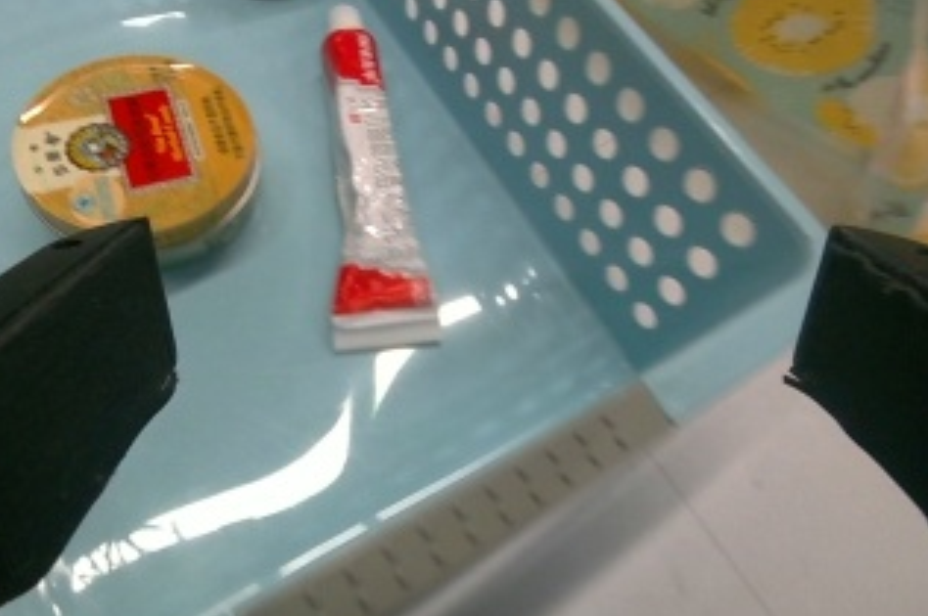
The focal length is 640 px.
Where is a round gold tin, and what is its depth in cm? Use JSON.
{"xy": [133, 151], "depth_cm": 18.9}
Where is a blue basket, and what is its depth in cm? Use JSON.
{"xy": [700, 244], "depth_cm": 16.9}
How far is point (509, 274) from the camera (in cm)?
22.0
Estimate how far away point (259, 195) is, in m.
0.219
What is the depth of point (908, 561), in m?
0.199
